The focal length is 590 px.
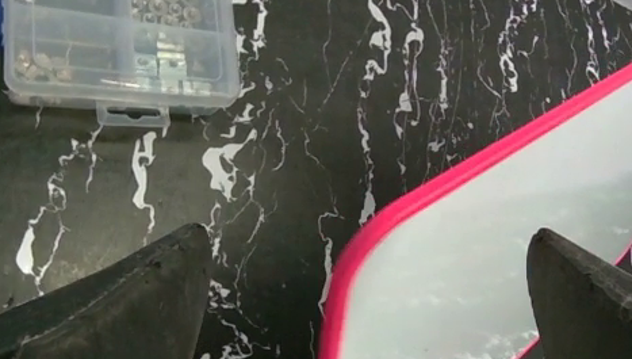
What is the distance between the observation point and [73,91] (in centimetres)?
34.9

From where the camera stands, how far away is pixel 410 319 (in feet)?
0.779

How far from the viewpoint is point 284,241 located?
43.0cm

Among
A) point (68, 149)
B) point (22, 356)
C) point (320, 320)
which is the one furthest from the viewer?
point (320, 320)

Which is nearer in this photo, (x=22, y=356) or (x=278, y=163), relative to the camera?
(x=22, y=356)

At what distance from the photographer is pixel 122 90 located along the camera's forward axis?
1.177ft

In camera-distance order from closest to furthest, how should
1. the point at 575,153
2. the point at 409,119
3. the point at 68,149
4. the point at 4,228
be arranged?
the point at 575,153, the point at 4,228, the point at 68,149, the point at 409,119

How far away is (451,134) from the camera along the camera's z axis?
0.539 meters

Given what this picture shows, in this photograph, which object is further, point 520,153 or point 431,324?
point 431,324

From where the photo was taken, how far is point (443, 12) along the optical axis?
1.891 feet

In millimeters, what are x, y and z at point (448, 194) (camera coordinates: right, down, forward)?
(44, 5, 191)

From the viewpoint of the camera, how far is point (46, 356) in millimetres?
78

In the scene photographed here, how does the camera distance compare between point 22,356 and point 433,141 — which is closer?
point 22,356

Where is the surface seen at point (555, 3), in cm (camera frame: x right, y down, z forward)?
(29.4, -21.5, 68.2)

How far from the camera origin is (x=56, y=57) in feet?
1.135

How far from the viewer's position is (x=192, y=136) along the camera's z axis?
1.360 feet

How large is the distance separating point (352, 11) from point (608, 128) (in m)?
0.296

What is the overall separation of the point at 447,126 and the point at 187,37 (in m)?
0.262

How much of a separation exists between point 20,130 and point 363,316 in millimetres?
259

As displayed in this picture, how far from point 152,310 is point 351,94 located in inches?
15.64

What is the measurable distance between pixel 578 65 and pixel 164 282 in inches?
26.66

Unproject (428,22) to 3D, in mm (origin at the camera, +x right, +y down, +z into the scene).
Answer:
(111, -154, 562)

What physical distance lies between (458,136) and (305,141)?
16.7cm
